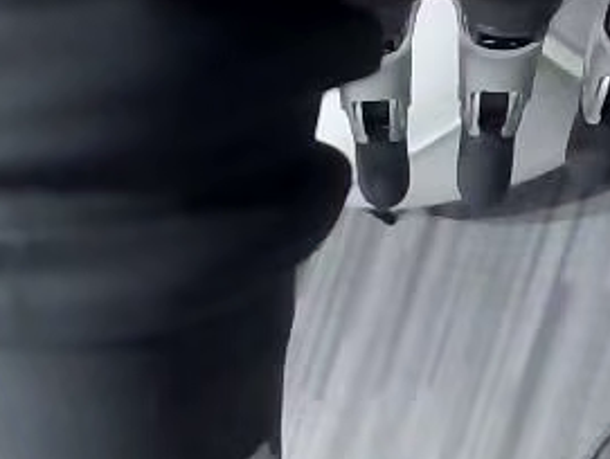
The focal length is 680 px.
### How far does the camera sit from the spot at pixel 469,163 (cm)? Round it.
The depth is 19 cm.

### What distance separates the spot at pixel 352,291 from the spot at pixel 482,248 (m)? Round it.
The distance is about 0.38 m.

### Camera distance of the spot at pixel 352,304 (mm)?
It's 1336 mm away.

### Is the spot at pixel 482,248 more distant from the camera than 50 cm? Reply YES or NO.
YES.

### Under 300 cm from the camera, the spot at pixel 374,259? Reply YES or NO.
YES.

